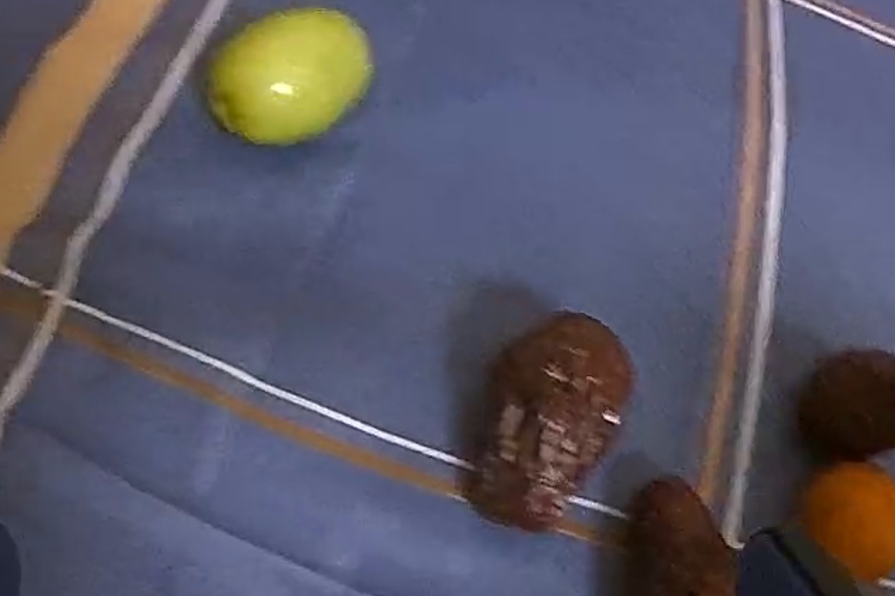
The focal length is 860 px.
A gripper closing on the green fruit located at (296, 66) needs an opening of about 51 mm.
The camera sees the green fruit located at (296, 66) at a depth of 246 mm.
